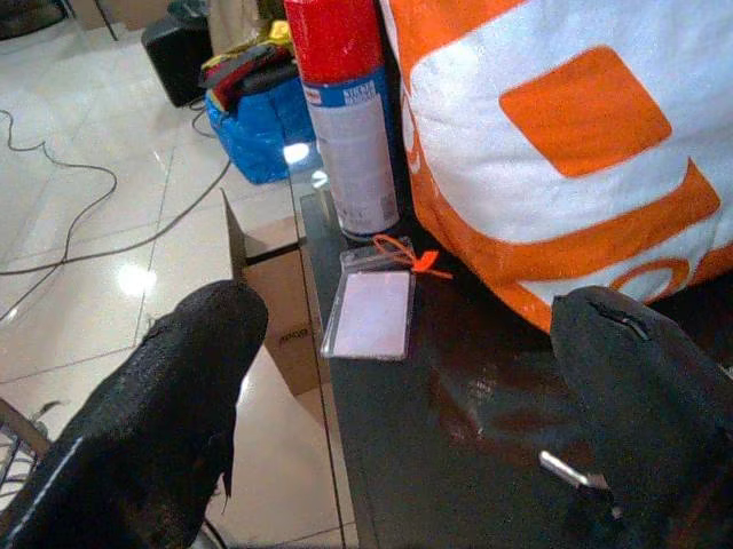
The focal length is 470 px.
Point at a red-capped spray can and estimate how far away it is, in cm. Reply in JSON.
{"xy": [337, 40], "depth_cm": 29.7}
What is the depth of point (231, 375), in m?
0.08
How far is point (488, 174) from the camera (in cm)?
25.2
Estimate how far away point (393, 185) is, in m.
0.40
